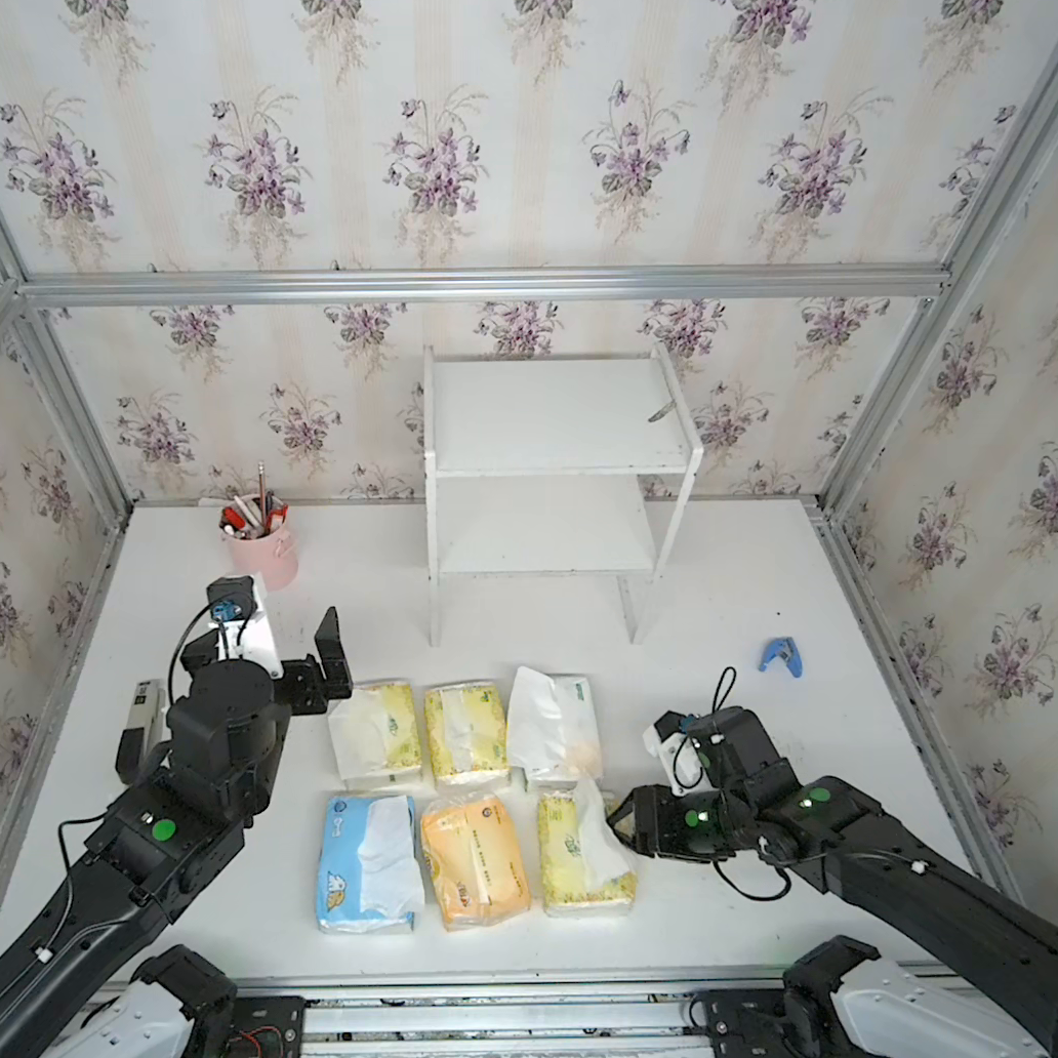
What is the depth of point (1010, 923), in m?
0.479
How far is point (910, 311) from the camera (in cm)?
101.4
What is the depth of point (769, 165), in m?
0.886
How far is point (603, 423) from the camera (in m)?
0.840
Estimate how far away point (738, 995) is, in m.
0.765
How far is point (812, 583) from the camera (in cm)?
114.4
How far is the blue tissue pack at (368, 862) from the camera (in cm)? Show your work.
Opposite edges: (316, 862), (420, 862)
Real size ≈ 11.4 cm
Size in pixels = 420 - 316 = 104 px
Focal length ≈ 750 px
Distance = focal length * real size / size in pixels = 750 * 11.4 / 104 = 82.2 cm
